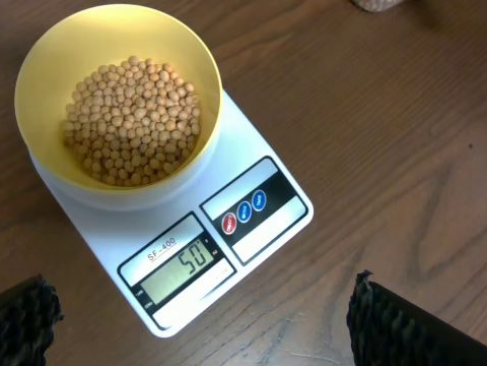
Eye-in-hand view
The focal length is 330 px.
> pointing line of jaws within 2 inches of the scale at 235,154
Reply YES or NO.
YES.
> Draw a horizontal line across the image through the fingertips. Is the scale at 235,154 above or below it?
Above.
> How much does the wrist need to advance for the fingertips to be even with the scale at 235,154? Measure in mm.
166 millimeters.
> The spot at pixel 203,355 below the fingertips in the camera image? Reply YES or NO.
YES.
